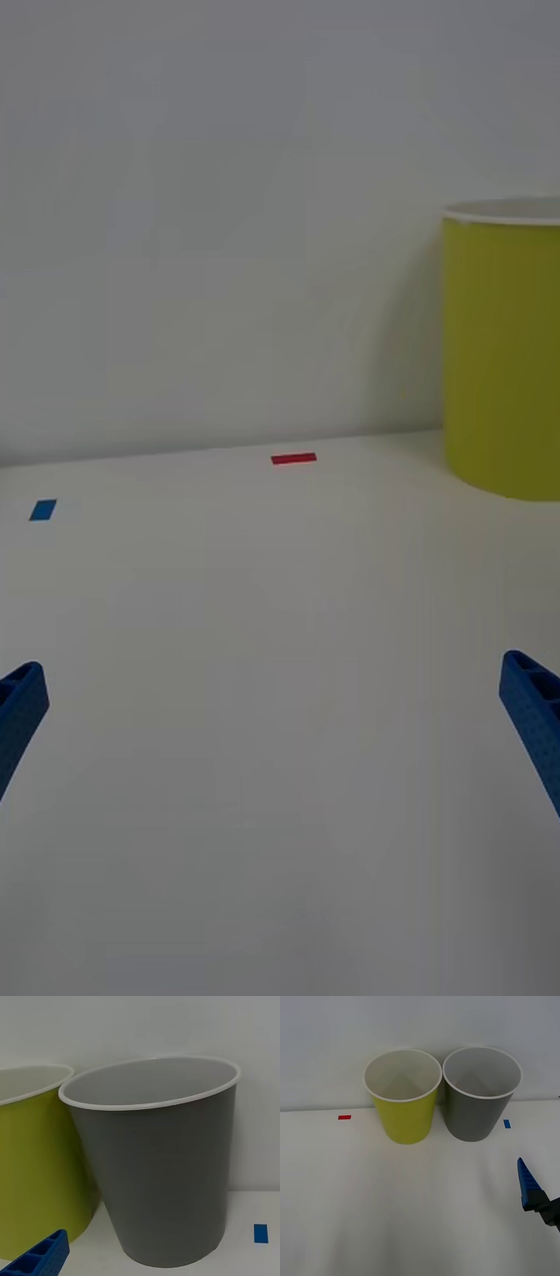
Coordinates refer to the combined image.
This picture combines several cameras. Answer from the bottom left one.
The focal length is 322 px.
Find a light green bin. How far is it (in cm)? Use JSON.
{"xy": [33, 1167], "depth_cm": 38.2}
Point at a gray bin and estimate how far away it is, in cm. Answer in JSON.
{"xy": [168, 1182], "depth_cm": 34.1}
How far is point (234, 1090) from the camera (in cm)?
34.5
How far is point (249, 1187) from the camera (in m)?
0.552
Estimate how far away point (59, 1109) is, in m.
0.388
